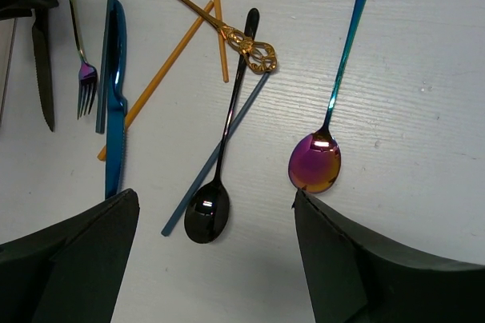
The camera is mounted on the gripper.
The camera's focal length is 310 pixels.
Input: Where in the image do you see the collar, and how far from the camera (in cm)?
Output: I can't see the collar here.
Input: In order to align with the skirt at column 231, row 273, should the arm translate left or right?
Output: I'd need a view that shows the skirt, and this one doesn't.
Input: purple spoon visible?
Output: Yes
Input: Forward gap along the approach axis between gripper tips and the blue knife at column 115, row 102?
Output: Still 16 cm.
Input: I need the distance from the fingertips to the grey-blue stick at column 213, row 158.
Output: 14 cm.
